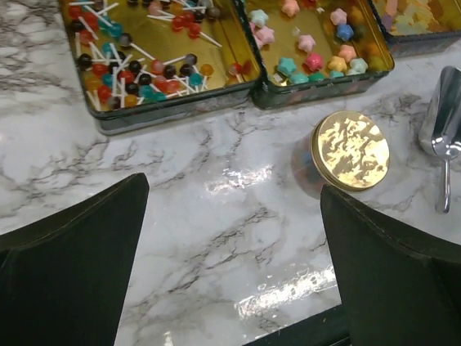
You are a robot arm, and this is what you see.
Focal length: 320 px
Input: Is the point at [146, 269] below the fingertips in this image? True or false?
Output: True.
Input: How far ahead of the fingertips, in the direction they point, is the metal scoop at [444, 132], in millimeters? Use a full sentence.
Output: Along the gripper's pointing direction, the metal scoop at [444, 132] lies ahead of the fingertips by 187 millimeters.
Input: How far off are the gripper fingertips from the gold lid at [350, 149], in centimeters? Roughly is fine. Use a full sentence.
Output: The gold lid at [350, 149] lies roughly 20 centimeters from the fingertips.
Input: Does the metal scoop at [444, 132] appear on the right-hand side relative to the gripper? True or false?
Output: True
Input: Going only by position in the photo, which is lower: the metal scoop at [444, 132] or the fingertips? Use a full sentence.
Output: The fingertips are lower in the photo.
